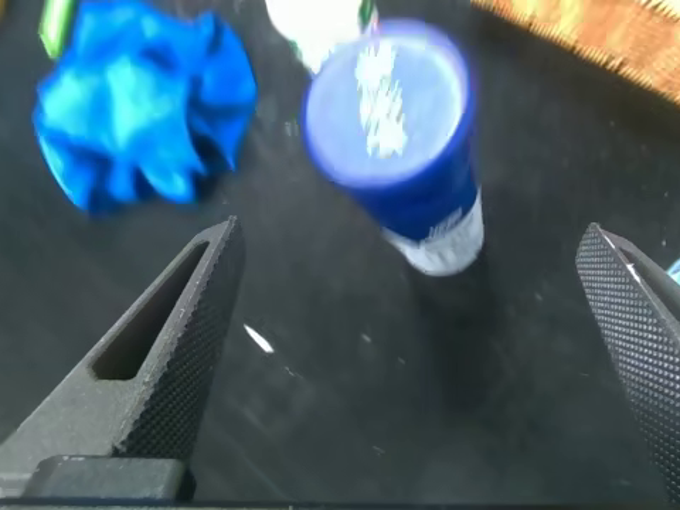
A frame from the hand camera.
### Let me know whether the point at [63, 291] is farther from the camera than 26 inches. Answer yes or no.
No.

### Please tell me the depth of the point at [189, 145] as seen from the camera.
12.2 inches.

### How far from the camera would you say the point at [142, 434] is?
3.0 inches.

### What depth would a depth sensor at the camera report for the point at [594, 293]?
4.5 inches.

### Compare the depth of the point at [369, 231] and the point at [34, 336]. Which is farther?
The point at [34, 336].

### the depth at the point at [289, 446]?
11.6 inches.

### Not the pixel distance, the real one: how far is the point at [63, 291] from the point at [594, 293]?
15.0 inches.

